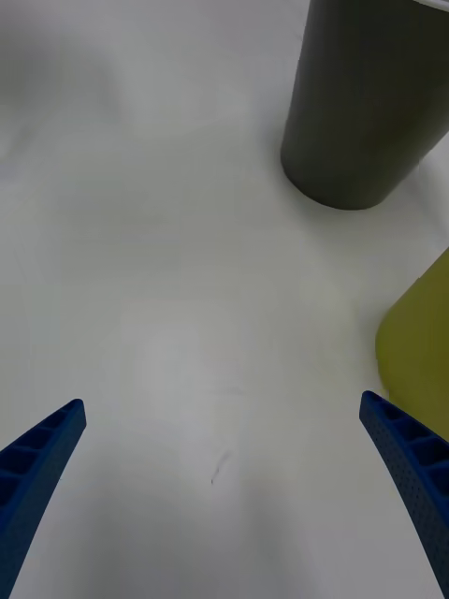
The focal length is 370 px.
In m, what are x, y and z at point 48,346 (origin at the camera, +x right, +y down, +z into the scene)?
(-0.155, 0.040, 0.329)

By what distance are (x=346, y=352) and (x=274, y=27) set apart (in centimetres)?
55.7

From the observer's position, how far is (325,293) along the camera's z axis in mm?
399

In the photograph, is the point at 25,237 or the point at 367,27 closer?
the point at 367,27

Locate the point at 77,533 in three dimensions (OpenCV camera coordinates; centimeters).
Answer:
(-10.7, 17.3, 27.1)

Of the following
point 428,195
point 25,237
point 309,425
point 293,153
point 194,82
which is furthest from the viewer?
point 194,82

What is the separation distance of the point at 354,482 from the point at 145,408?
194mm

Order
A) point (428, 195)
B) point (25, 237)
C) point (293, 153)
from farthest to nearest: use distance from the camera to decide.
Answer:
point (428, 195), point (293, 153), point (25, 237)

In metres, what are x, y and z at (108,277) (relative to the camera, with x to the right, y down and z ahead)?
(-0.112, -0.025, 0.367)

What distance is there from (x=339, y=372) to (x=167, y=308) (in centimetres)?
18.0

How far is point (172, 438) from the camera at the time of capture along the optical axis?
312 mm

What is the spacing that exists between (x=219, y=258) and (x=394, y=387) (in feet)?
0.71

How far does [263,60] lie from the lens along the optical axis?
1.846 ft

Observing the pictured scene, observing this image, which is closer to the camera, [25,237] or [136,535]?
[136,535]

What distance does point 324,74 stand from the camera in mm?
330

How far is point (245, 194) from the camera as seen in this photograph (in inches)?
17.49

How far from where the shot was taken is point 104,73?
499mm

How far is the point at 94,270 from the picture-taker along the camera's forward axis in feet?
1.21

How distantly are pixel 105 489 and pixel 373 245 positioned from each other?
377 mm

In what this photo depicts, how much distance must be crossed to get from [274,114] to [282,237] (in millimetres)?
210

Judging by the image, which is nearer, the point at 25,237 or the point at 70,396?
the point at 70,396

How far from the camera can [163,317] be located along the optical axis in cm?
35.8

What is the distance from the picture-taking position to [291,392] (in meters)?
0.35
